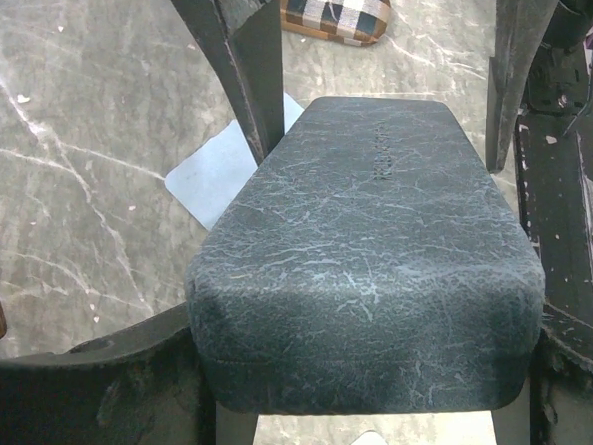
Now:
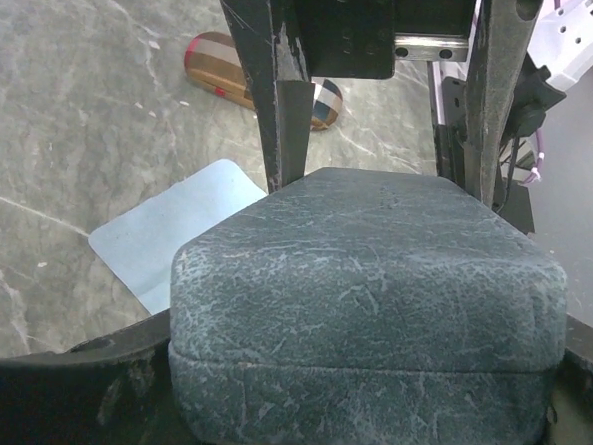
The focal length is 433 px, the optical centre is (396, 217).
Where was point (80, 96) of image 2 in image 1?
[140, 46]
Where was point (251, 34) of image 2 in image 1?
moved
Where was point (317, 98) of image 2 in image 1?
[361, 10]
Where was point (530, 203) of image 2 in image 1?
out of view
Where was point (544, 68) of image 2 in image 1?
out of view
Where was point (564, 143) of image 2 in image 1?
out of view
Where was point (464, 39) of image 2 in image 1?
out of view
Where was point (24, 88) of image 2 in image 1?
[94, 47]
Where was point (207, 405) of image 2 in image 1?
on the gripper
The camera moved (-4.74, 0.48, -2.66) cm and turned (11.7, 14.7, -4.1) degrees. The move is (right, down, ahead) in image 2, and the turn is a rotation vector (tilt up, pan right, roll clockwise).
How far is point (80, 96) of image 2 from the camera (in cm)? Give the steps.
In image 1: (140, 46)
Lens distortion: small
Without the rotation = (140, 46) rotated by (-11.7, -14.7, 4.1) degrees = (-1, 94)
Shift in x = -1 - 80 = -81 px
Pixels from centre = -1 - 396 = -397 px
Depth = (focal length * move right - pixels from centre * move ahead) / shift = (433 * (-4.74) - (-397) * (-2.66)) / (-81) = (-2052.42 - 1056.02) / (-81) = -3108.44 / (-81) = 38.4 cm
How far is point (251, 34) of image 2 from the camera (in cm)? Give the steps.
In image 1: it moved, so can't triangulate
Depth by eye ~ 13.7 cm
